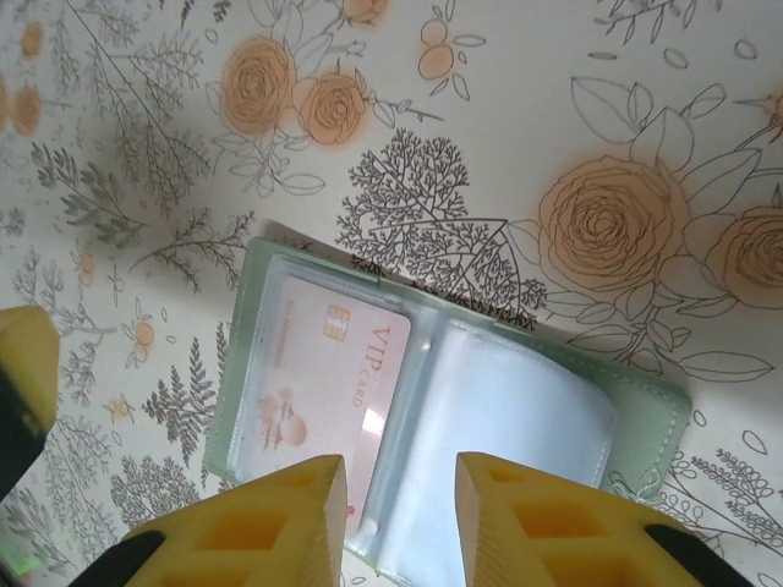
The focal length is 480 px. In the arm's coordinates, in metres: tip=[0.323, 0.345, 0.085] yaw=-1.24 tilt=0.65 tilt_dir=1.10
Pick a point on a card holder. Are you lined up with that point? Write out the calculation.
Card holder: pixel (469, 382)
Where the gripper would land if it went straight down: (497, 404)
Gap right in the image ≈ -0.009 m
Gap up in the image ≈ 0.006 m
Image right, in the arm's axes = (cos(yaw), sin(yaw)) = (cos(-1.24), sin(-1.24)) = (0.325, -0.946)
Image up, in the arm's axes = (-sin(yaw), cos(yaw)) = (0.946, 0.325)
Move = gap right × image right + gap up × image up = -0.009 × (0.325, -0.946) + 0.006 × (0.946, 0.325) = (0.003, 0.010) m
Goal = tip + move = (0.323, 0.345) + (0.003, 0.010) = (0.326, 0.355) m
Length of the move = √(0.003² + 0.010²) = 0.010 m
Lined up (within 0.02 m)? 0.010 < 0.02, so yes
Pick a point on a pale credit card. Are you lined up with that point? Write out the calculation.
Pale credit card: pixel (330, 373)
Where the gripper would land if it went straight down: (497, 404)
Gap right in the image ≈ -0.061 m
Gap up in the image ≈ 0.008 m
Image right, in the arm's axes = (cos(yaw), sin(yaw)) = (cos(-1.24), sin(-1.24)) = (0.325, -0.946)
Image up, in the arm's axes = (-sin(yaw), cos(yaw)) = (0.946, 0.325)
Move = gap right × image right + gap up × image up = -0.061 × (0.325, -0.946) + 0.008 × (0.946, 0.325) = (-0.012, 0.060) m
Goal = tip + move = (0.323, 0.345) + (-0.012, 0.060) = (0.311, 0.405) m
Length of the move = √((-0.012)² + 0.060²) = 0.061 m
Lined up (within 0.02 m)? 0.061 ≥ 0.02, so no
